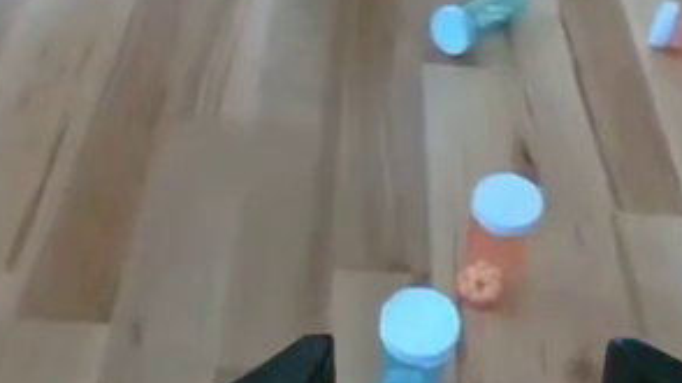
<question>Is it the spot at pixel x=342, y=70 or the spot at pixel x=314, y=323 that's closer to the camera?</question>
<answer>the spot at pixel x=314, y=323</answer>
<question>How far would I have to move to get from the spot at pixel x=641, y=159 to the spot at pixel x=314, y=75 in a straight line?</question>
<answer>177mm</answer>
<question>Distance from the spot at pixel x=314, y=323 to the spot at pixel x=342, y=70?</question>
<answer>158mm</answer>
<question>Does the spot at pixel x=448, y=270 lie beyond 100mm of the camera?</question>
<answer>yes</answer>
<question>From where this photo was taken, how far away is the spot at pixel x=344, y=87?</question>
<answer>404mm</answer>
<question>What's the straight distance from the spot at pixel x=448, y=270 over to the spot at pixel x=344, y=87?</question>
<answer>126mm</answer>
